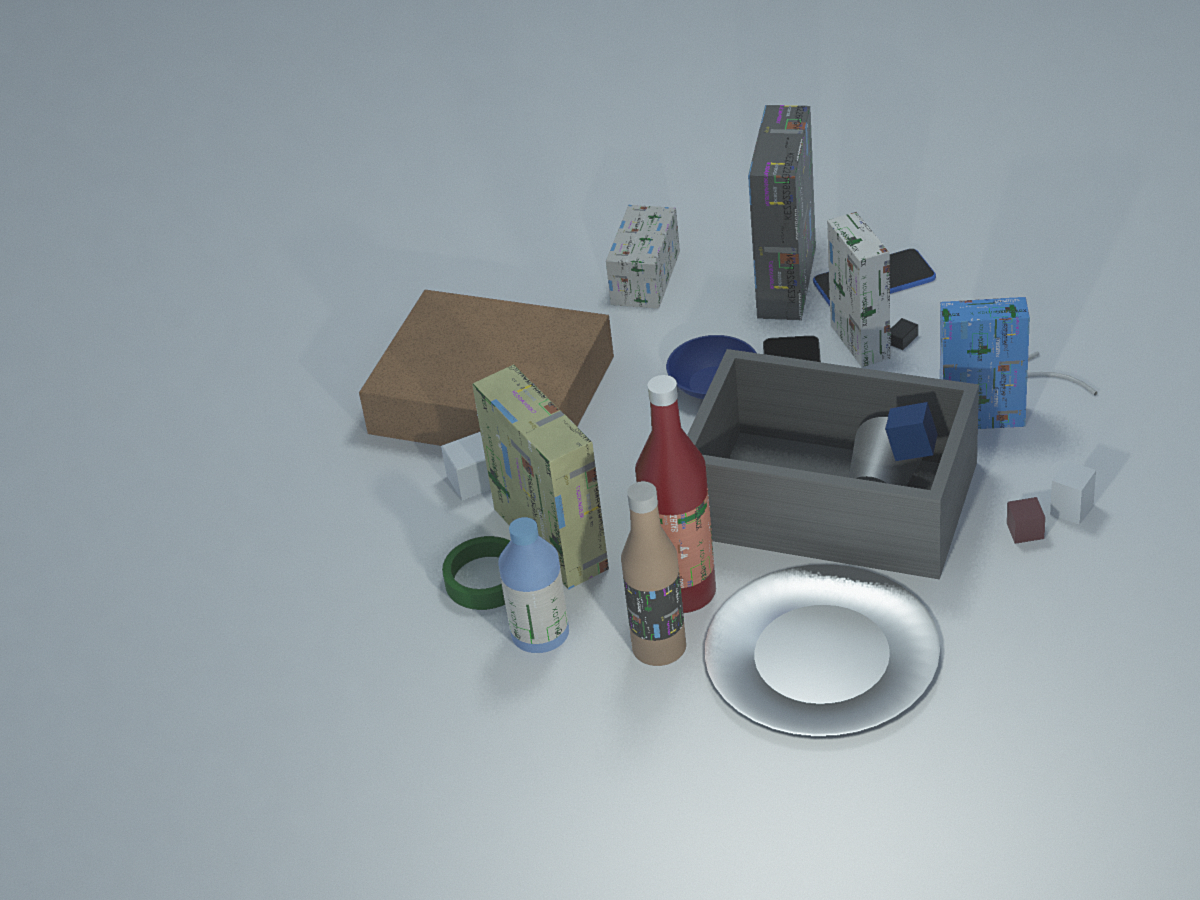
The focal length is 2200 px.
Estimate how far from the lens the box located at <782, 211> is.

2.71 metres.

How far from the camera would you say the block located at <911, 431> is?

2.45 metres.

What's the z-distance of the bottle located at <679, 493> from the camera?

2.33 metres.

